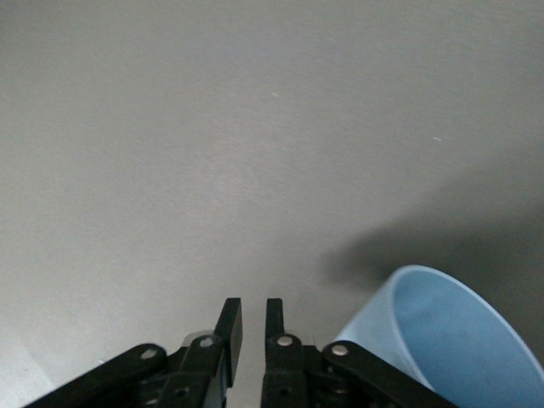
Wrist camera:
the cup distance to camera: 7in
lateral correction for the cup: right: 4in
